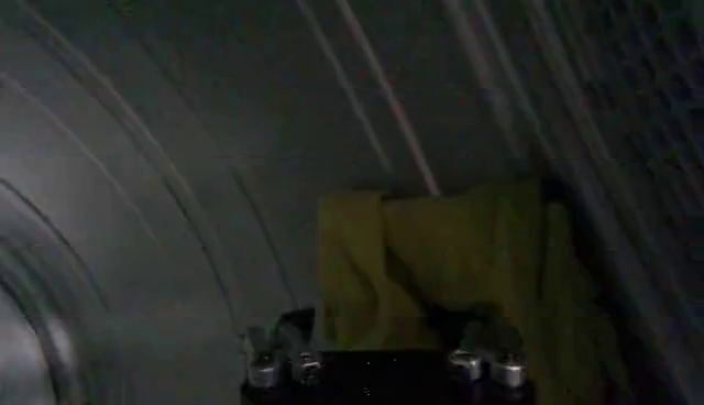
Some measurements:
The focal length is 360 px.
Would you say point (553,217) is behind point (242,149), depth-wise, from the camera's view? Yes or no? no
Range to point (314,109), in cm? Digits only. 15.1
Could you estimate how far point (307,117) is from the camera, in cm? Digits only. 15.3
